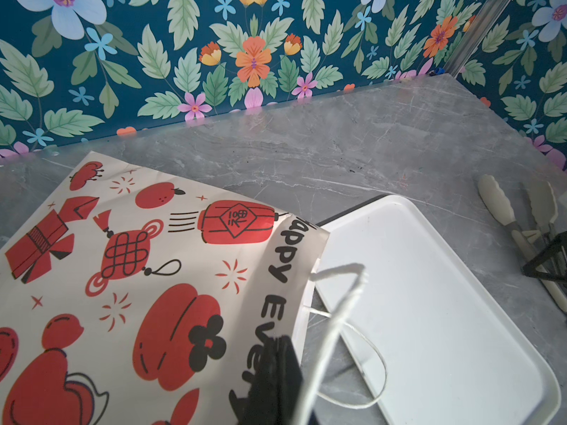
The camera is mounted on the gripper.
Q1. Taking depth into account, what's the distance between the surface at (57, 38) and the surface at (540, 111)? Use a full sentence.
A1. distance from the surface at (57, 38) to the surface at (540, 111) is roughly 94.1 centimetres

Q2. From the camera's point of view, is the surface at (234, 76) more than 30 centimetres away? Write 1 for yes and 0 for no.
A2. 1

Q3. distance from the surface at (174, 47) to the surface at (57, 50)? Use a full sentence.
A3. A straight line from the surface at (174, 47) to the surface at (57, 50) would be 15.2 centimetres long.

Q4. Tell me whether the surface at (540, 111) is closer to the camera than the surface at (186, 152). Write 1 for yes and 0 for no.
A4. 0

Q5. What distance is there between the surface at (186, 152) and the surface at (399, 284)? Use a full sentence.
A5. Measured point to point, the surface at (186, 152) and the surface at (399, 284) are 39.5 centimetres apart.

Q6. Give the depth of the surface at (57, 50) relative to the camera. Use a full sentence.
A6. In this image, the depth of the surface at (57, 50) is roughly 32.1 centimetres.

Q7. Camera distance of the surface at (57, 38)? Use a full sentence.
A7. The range from the camera to the surface at (57, 38) is 31.3 centimetres.

Q8. Is the surface at (399, 284) more than 50 centimetres from where the picture was taken? Write 1 for yes and 0 for no.
A8. 0

